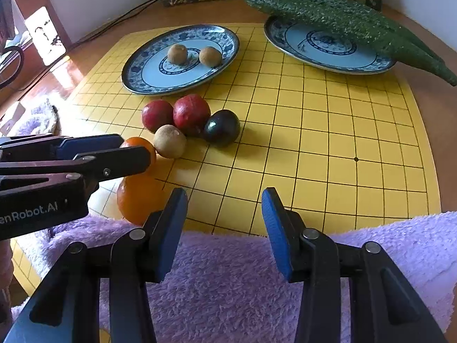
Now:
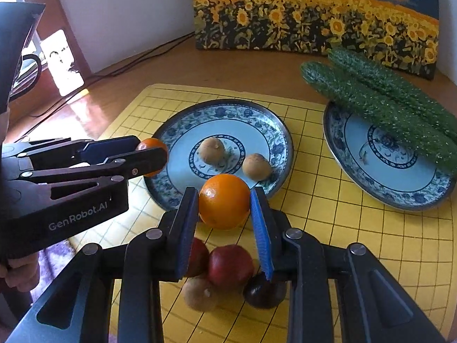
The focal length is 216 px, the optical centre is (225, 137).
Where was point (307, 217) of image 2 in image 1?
[255, 86]
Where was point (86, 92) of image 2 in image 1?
[67, 58]
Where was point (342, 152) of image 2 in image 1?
[282, 44]
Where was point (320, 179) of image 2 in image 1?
[265, 63]
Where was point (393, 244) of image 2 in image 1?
[340, 103]
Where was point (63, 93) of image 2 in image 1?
[47, 63]
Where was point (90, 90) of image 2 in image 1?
[71, 55]
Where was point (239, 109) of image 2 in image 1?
[198, 31]
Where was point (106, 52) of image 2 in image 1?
[84, 22]
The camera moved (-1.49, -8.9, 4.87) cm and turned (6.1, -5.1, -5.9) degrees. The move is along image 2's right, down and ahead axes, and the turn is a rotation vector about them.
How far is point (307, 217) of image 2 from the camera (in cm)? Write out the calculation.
Match in image 1: (255, 86)
Lens distortion: too large to triangulate
Estimated depth ≈ 15.8 cm
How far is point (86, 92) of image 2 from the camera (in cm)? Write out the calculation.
Match in image 1: (67, 58)
Lens distortion: too large to triangulate
Estimated depth ≈ 40.2 cm
